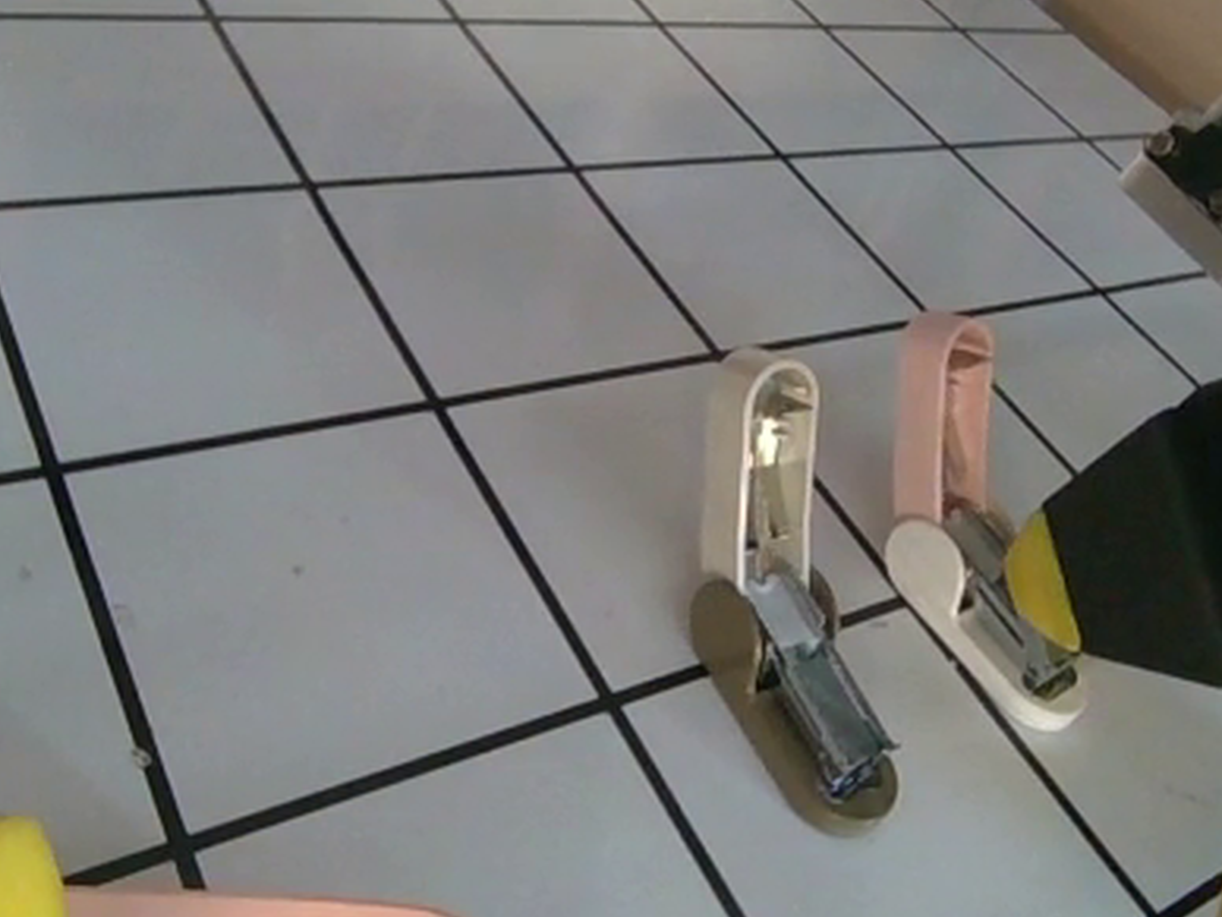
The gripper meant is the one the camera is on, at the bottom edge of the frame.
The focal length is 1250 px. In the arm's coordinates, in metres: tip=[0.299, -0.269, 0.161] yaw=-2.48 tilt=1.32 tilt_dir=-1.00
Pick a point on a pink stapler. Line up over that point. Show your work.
Pink stapler: pixel (971, 521)
Spot straight below the gripper: below the image
Error right in the image ≈ 0.135 m
Error up in the image ≈ 0.190 m
Image right, in the arm's axes = (cos(yaw), sin(yaw)) = (cos(-2.48), sin(-2.48)) = (-0.789, -0.614)
Image up, in the arm's axes = (-sin(yaw), cos(yaw)) = (0.614, -0.789)
Move = error right × image right + error up × image up = 0.135 × (-0.789, -0.614) + 0.190 × (0.614, -0.789) = (0.010, -0.233) m
Target = tip + move = (0.299, -0.269) + (0.010, -0.233) = (0.309, -0.502) m
Distance to move = √(0.010² + (-0.233)²) = 0.233 m
Lined up to begin with (within 0.02 m)? 0.233 ≥ 0.02, so no
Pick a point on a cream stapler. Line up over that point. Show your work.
Cream stapler: pixel (773, 584)
Spot straight below the gripper: below the image
Error right in the image ≈ 0.074 m
Error up in the image ≈ 0.152 m
Image right, in the arm's axes = (cos(yaw), sin(yaw)) = (cos(-2.48), sin(-2.48)) = (-0.789, -0.614)
Image up, in the arm's axes = (-sin(yaw), cos(yaw)) = (0.614, -0.789)
Move = error right × image right + error up × image up = 0.074 × (-0.789, -0.614) + 0.152 × (0.614, -0.789) = (0.035, -0.165) m
Target = tip + move = (0.299, -0.269) + (0.035, -0.165) = (0.334, -0.434) m
Distance to move = √(0.035² + (-0.165)²) = 0.169 m
Lined up to begin with (within 0.02 m)? 0.169 ≥ 0.02, so no
